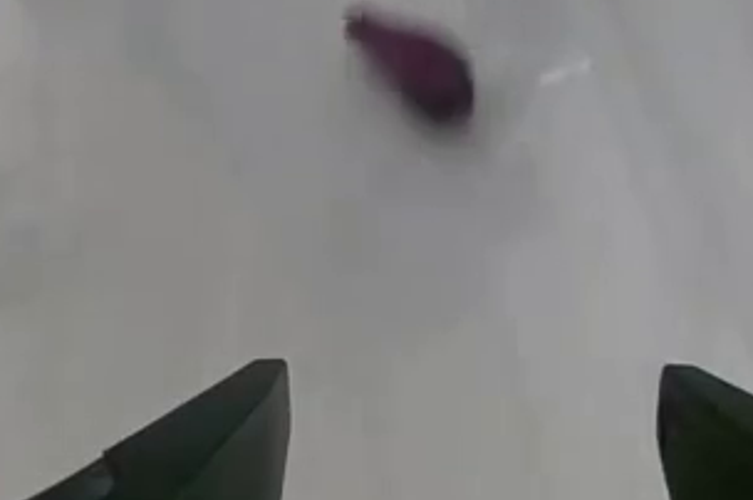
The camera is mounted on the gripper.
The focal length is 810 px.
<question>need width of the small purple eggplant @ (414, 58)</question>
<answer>2 cm</answer>
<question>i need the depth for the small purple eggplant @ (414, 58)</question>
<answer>26 cm</answer>
